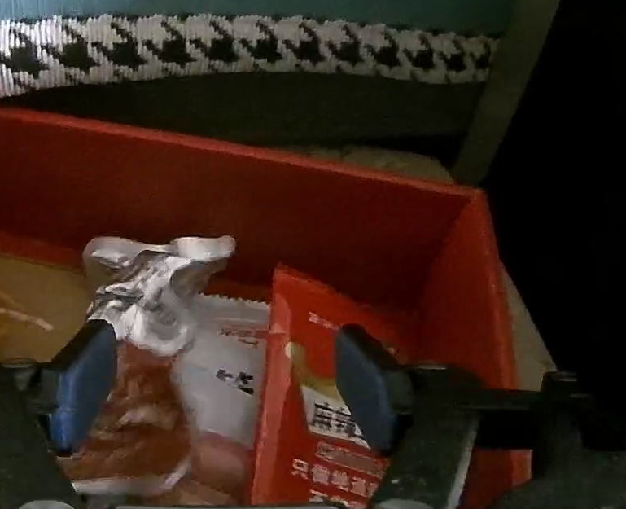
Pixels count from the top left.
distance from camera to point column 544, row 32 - 238 millimetres
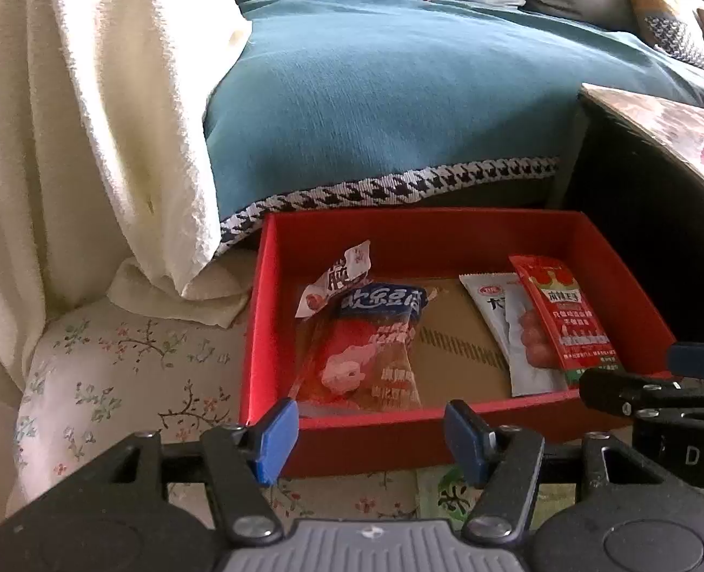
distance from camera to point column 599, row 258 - 301 millimetres
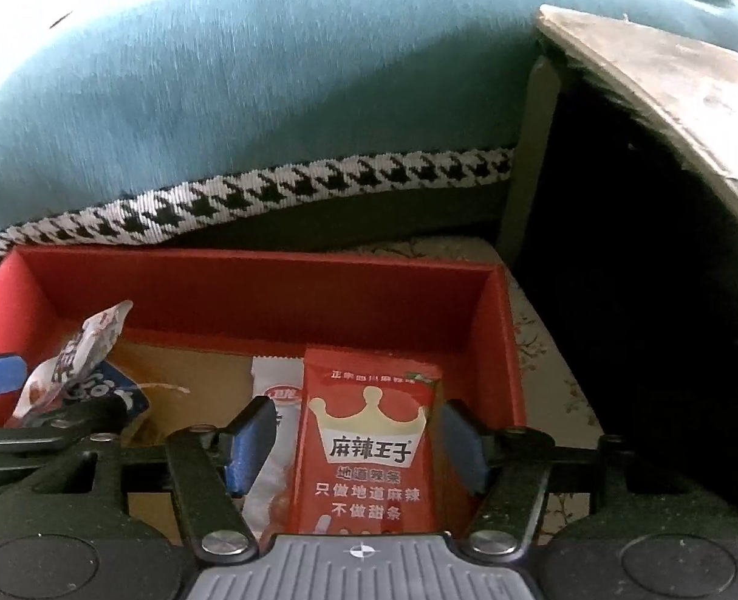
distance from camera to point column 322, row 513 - 158 millimetres
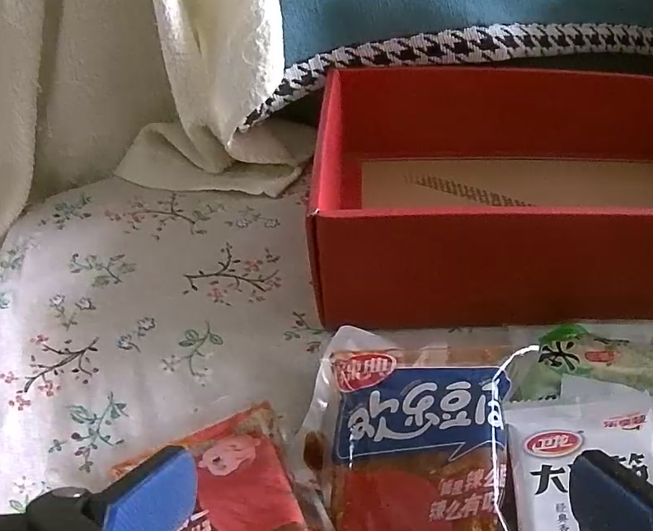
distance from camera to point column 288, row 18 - 377 millimetres
